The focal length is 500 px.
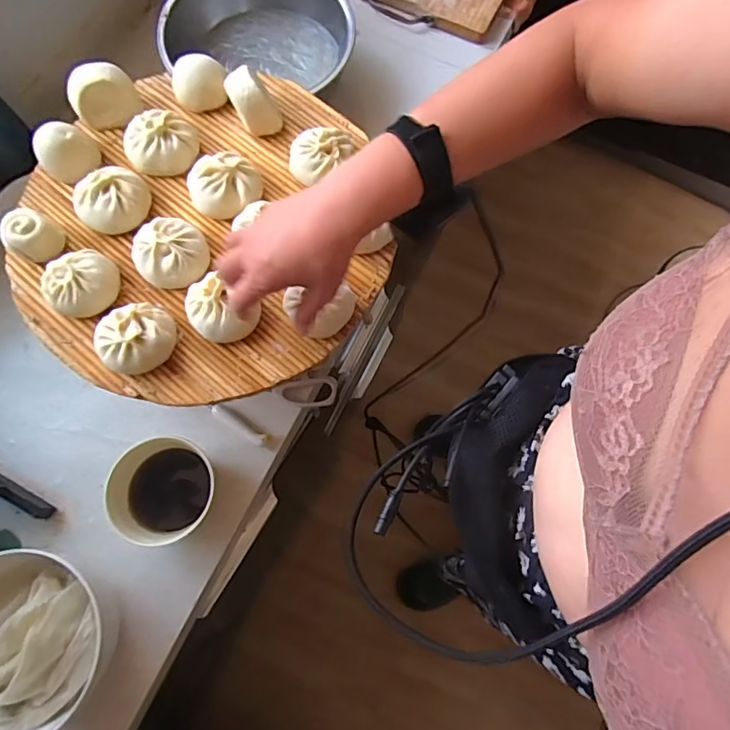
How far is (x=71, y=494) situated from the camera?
617mm

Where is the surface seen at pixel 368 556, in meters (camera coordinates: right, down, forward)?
(0.018, 0.486, 1.271)

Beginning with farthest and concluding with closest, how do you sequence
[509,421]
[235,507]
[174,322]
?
[235,507] > [174,322] > [509,421]

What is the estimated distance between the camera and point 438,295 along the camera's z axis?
1.362 metres

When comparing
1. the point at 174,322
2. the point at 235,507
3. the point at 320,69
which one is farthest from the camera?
the point at 320,69

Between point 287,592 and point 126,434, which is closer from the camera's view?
point 126,434

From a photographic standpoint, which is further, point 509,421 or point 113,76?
point 113,76

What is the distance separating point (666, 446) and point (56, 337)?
1.765 ft

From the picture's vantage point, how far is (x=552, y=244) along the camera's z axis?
1492 mm

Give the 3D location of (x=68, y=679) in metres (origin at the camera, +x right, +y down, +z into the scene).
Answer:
(-0.284, 0.306, 0.511)

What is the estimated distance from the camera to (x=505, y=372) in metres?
0.449

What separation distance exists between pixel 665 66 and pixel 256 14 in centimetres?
69.5

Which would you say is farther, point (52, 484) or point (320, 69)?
point (320, 69)

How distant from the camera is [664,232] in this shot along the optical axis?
55.61 inches

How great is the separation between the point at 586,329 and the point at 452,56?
992 millimetres

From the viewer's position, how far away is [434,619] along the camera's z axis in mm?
1192

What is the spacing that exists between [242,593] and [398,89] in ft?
3.831

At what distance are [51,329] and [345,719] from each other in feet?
3.744

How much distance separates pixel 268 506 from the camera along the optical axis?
66.0cm

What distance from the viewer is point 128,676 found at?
56.7 centimetres

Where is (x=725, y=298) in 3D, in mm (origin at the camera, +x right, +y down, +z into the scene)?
(152, -28, 196)

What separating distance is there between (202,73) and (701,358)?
58.0 centimetres

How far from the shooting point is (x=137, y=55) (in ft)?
2.957
